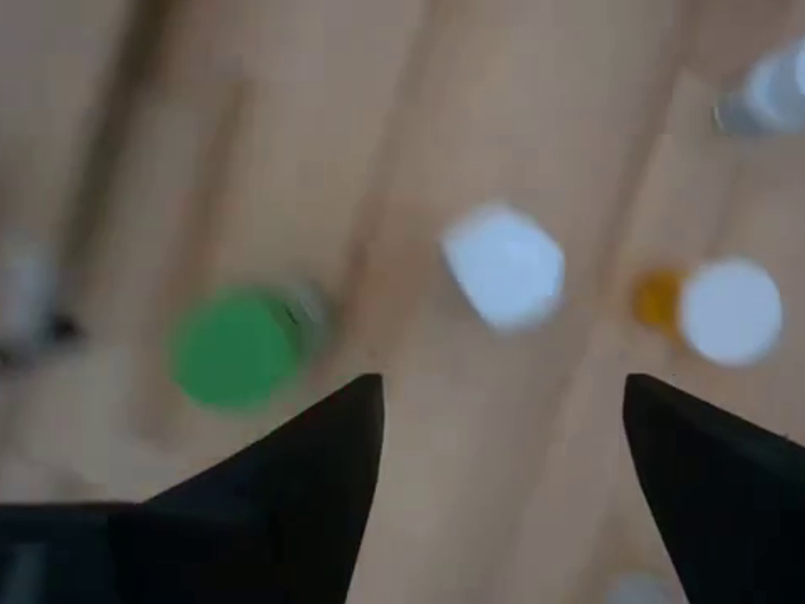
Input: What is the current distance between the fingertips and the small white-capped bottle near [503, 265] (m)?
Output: about 0.112 m
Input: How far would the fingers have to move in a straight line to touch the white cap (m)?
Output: about 0.175 m
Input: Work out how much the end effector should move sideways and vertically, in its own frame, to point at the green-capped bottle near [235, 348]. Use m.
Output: left: 0.094 m, down: 0.027 m
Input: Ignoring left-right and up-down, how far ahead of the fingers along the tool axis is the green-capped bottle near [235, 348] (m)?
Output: about 0.086 m
